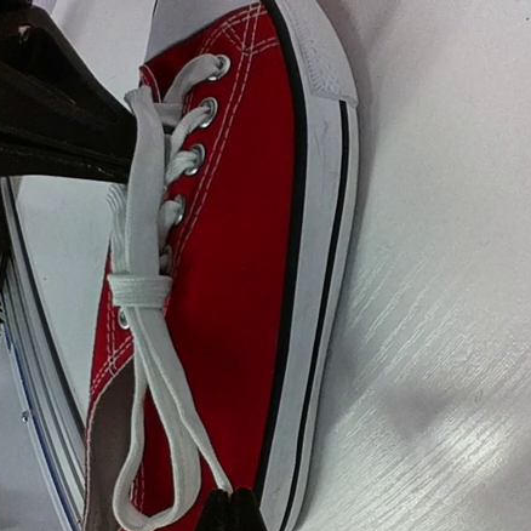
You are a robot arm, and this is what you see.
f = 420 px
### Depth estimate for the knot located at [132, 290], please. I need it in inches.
4.3 inches.

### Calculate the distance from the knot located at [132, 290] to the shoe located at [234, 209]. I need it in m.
0.035 meters.

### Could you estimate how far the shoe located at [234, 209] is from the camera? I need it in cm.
11.1 centimeters.

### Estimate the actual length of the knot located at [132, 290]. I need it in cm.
1.6 centimeters.

